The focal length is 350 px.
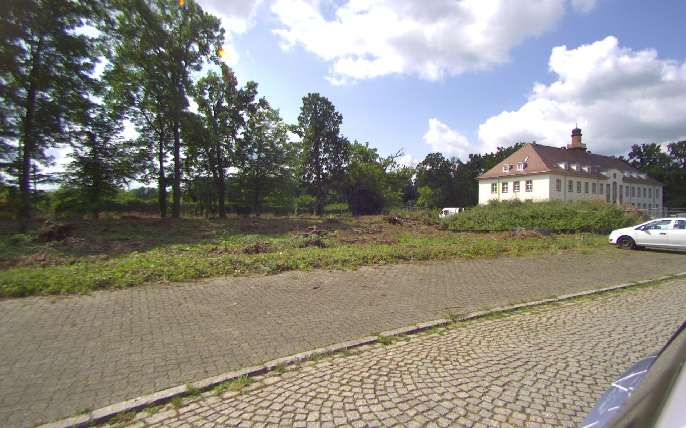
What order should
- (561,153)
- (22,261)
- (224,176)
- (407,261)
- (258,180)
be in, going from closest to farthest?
(22,261) < (407,261) < (224,176) < (258,180) < (561,153)

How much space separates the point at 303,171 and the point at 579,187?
181 feet

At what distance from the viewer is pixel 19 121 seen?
32.2m

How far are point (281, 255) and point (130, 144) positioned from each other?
35.2 m

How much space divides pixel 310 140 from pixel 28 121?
129ft

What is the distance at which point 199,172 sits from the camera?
45470 millimetres

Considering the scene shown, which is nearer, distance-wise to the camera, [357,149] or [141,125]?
[141,125]

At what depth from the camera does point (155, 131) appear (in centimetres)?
4116

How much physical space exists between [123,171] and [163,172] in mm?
4036

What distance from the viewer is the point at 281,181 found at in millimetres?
47293

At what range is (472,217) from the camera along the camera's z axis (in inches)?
1424

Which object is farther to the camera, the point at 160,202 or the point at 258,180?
the point at 258,180

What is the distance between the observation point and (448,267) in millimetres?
9906

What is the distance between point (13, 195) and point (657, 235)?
40657mm

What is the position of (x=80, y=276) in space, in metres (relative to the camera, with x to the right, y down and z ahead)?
(-4.96, 1.24, 6.81)

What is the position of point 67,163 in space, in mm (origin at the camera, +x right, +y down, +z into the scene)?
(-25502, -4231, 33407)

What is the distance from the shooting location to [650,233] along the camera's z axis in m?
15.3

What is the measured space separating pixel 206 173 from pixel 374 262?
4118cm

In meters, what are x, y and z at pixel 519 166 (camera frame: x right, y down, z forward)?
(37.26, -8.59, 73.03)

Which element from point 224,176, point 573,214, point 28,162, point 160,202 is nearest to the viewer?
point 573,214

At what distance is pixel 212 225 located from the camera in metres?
29.5

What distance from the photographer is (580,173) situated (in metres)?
70.4

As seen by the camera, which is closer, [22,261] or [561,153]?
[22,261]
